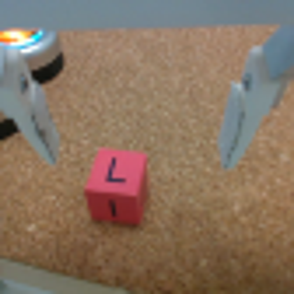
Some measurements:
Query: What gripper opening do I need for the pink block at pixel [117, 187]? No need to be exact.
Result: 3 cm.
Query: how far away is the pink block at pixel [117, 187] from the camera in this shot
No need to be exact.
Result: 22 cm.
